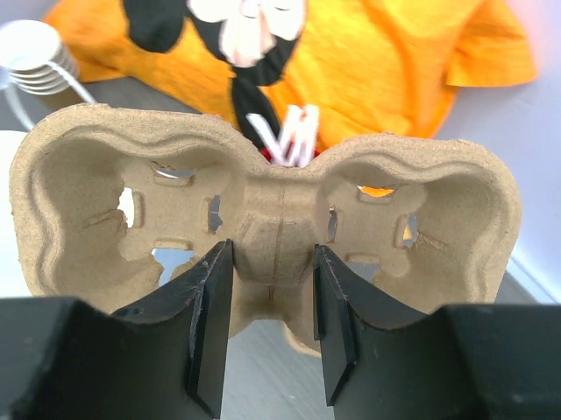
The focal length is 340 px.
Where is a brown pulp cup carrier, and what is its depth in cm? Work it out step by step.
Location: (86, 152)
Edge pixels: (13, 206), (508, 256)
Apparent size = √((508 - 13)² + (256 - 206)²) = 498 px
Actual size ≈ 21.0 cm
Distance from the camera = focal length × actual size / apparent size = 340 × 21.0 / 498 = 14.3 cm
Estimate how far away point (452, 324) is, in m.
0.036
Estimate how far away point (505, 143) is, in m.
0.488
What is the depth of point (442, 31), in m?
0.376
